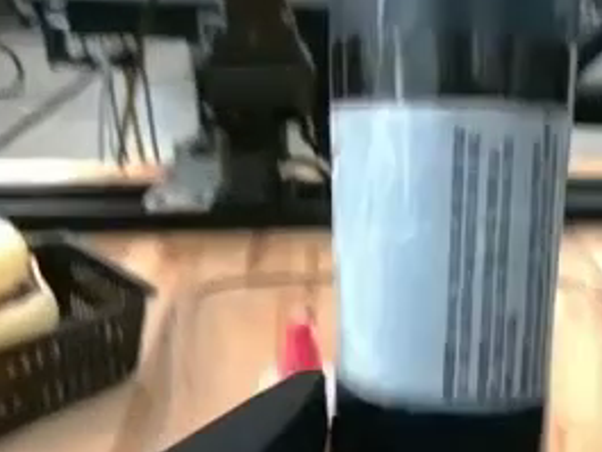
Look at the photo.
Operator: Tell me the distance between the camera and the spot at pixel column 457, row 382. [centimetres] Roughly is fine.
Robot: 9 cm.
Operator: Tell me the distance between the camera and the spot at pixel column 430, row 10. [centimetres] Roughly is fine.
Robot: 9 cm.
Operator: Tell me the distance between the camera and the spot at pixel column 85, row 21. [centimetres] Roughly is fine.
Robot: 98 cm.
Operator: Tell me the distance between the camera and the spot at pixel column 57, row 187. [centimetres] Roughly is fine.
Robot: 67 cm.
Operator: Tell me the distance between the camera and the spot at pixel column 216, row 173. [centimetres] Roughly is fine.
Robot: 65 cm.
Operator: Tell me the distance between the camera and the spot at pixel column 55, row 128. [centimetres] Roughly is fine.
Robot: 398 cm.
